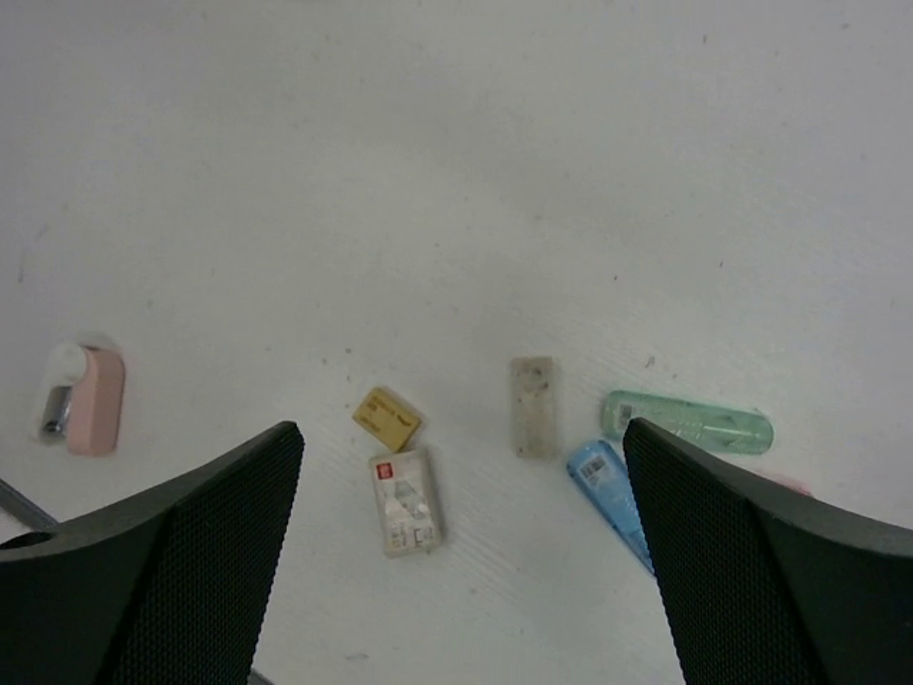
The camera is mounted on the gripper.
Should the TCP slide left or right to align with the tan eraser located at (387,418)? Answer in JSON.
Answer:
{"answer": "left"}
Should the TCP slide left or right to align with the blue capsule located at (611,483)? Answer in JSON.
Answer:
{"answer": "right"}
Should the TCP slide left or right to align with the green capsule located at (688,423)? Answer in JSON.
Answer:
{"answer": "right"}
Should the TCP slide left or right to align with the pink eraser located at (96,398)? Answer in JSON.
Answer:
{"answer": "left"}
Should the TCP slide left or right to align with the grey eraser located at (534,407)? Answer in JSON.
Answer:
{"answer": "right"}
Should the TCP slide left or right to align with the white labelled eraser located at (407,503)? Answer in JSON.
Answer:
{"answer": "left"}
